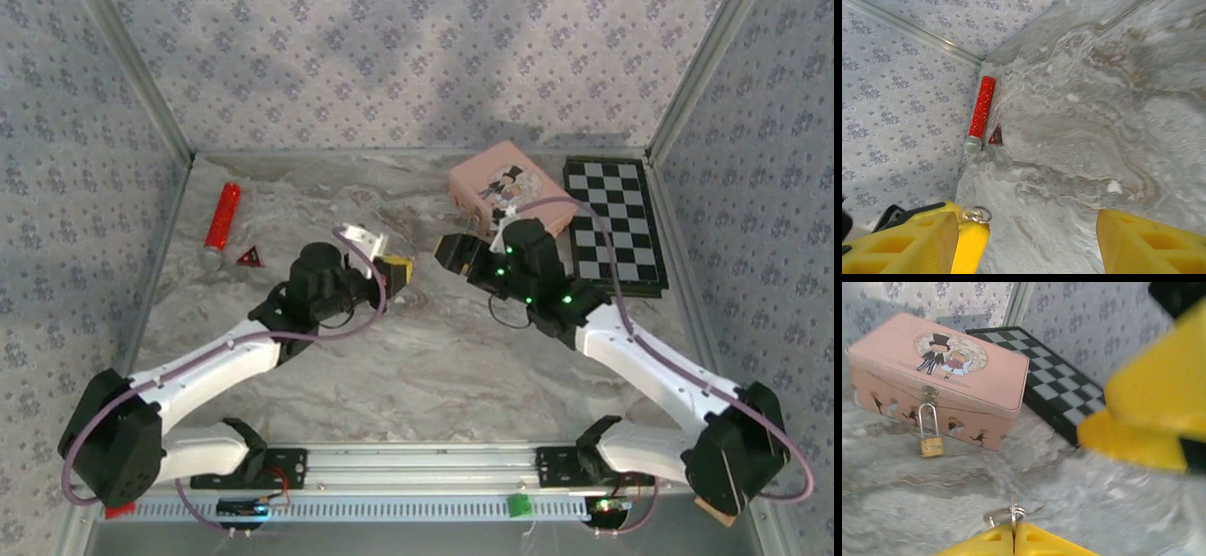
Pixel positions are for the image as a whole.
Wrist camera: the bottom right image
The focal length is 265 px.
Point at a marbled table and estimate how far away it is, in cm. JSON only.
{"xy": [864, 500], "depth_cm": 29.9}
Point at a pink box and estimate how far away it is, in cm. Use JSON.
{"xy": [972, 372], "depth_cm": 39.6}
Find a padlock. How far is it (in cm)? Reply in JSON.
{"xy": [931, 444], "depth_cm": 36.2}
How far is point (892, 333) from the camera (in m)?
0.400
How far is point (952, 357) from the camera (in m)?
0.406
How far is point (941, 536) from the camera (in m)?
0.299
